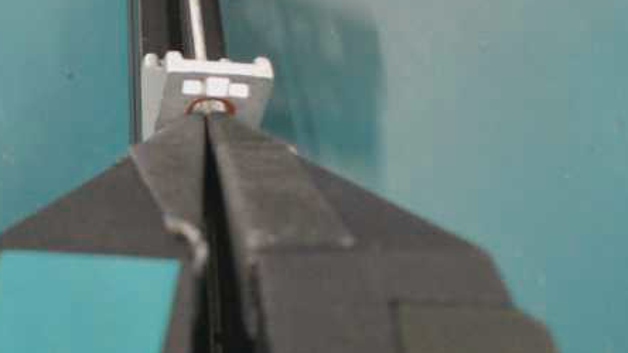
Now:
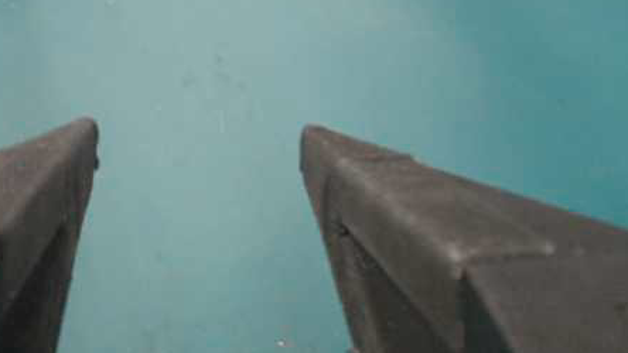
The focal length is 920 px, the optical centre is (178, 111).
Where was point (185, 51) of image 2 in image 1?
[587, 100]
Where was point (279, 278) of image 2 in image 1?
out of view
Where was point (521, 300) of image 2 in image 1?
on the gripper
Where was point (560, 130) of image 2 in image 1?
out of view
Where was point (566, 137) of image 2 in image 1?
out of view
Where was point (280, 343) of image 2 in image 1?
out of view
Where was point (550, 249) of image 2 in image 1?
on the gripper
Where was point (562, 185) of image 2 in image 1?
out of view
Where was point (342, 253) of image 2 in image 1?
on the gripper
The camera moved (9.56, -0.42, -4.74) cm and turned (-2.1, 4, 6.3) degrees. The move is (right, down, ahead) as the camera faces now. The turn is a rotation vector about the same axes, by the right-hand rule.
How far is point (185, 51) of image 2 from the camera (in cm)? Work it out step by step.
Same point in image 1: (587, 100)
Lens distortion: small
Without the rotation = (587, 100) rotated by (2.1, -4, -6.3) degrees = (508, 27)
Disparity in x = 508 - 185 = 323 px
Pixels from centre = 508 - 178 = 330 px
Depth = (focal length * move right - pixels from centre * move ahead) / disparity = (920 * 9.56 - 330 * (-4.74)) / 323 = (8795.2 - (-1564.2)) / 323 = 10359.4 / 323 = 32.1 cm
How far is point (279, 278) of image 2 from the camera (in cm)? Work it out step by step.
Same point in image 1: out of view, so can't triangulate
Estimated depth: about 26.7 cm
